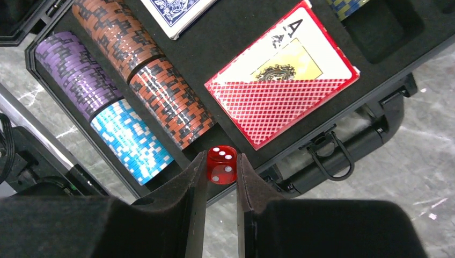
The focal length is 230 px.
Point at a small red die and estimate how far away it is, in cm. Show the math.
Location: (222, 164)
Endpoints: (222, 145), (222, 184)
Size in the image = 184 - 145 = 39 px
Real size ≈ 2.5 cm
Depth = focal length × real size / size in the image = 230 × 2.5 / 39 = 14.7 cm
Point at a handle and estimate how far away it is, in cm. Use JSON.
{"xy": [343, 155], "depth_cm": 21.0}
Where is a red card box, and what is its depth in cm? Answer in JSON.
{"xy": [281, 76], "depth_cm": 16.6}
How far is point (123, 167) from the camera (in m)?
0.210
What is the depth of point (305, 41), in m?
0.158
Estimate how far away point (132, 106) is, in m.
0.197
